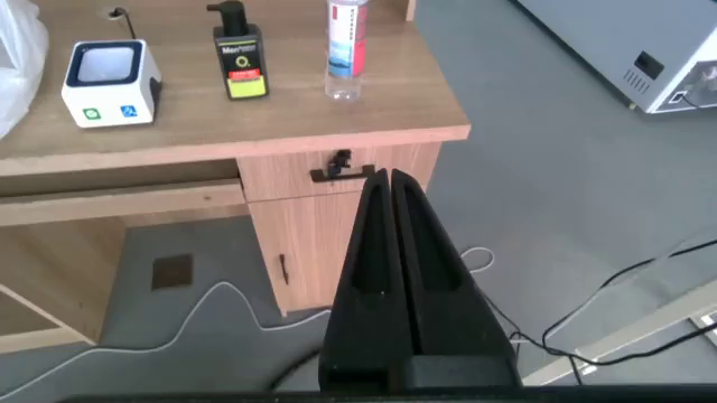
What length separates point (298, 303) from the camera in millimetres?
1006

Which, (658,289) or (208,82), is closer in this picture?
(208,82)

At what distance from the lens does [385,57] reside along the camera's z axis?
0.674 metres

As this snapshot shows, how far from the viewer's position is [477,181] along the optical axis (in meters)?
1.487

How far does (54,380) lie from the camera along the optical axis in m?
0.860

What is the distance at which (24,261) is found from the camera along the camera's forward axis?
2.651 feet

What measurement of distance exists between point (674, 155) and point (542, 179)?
779 millimetres

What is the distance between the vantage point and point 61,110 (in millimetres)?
504

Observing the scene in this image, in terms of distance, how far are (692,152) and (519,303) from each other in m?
1.375

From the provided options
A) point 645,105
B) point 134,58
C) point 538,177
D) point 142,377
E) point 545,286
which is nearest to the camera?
point 134,58

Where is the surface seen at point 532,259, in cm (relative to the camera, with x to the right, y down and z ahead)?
(62.3, 21.3, 129.0)

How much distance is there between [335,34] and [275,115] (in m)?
0.148

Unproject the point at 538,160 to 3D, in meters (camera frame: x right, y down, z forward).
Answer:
(0.801, -0.170, 1.607)

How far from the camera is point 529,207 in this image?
1435 mm

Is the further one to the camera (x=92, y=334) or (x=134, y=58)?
(x=92, y=334)

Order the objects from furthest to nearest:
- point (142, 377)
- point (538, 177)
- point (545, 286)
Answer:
point (538, 177), point (545, 286), point (142, 377)

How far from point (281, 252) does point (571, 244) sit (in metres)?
1.118

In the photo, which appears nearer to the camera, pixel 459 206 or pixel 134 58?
pixel 134 58

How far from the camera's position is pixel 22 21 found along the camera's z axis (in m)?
0.569

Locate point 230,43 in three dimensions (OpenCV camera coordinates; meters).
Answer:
(-0.172, -0.212, 0.494)

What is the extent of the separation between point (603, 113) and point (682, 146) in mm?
394

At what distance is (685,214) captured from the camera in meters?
1.505

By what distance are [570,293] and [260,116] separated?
3.899 feet
